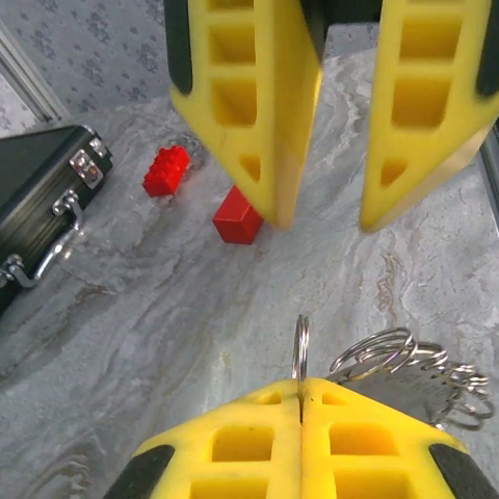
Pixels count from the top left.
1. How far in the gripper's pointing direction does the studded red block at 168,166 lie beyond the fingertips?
379 mm
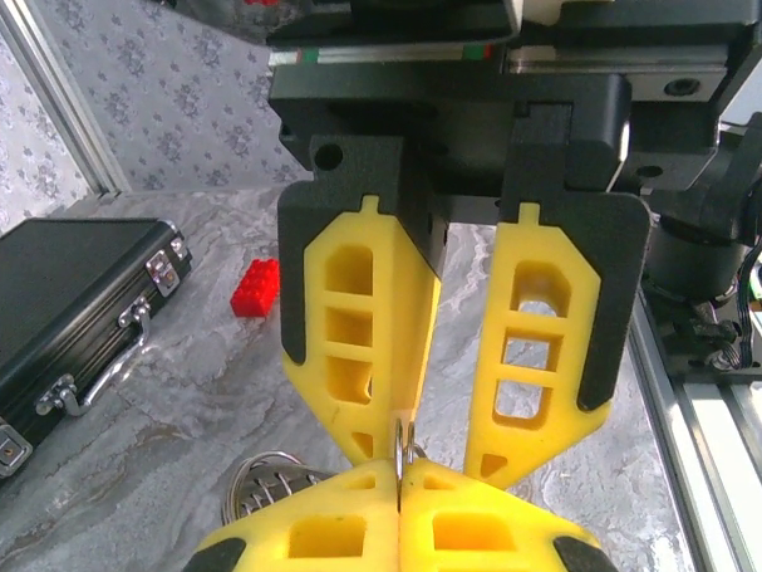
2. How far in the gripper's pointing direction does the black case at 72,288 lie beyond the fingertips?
309 mm
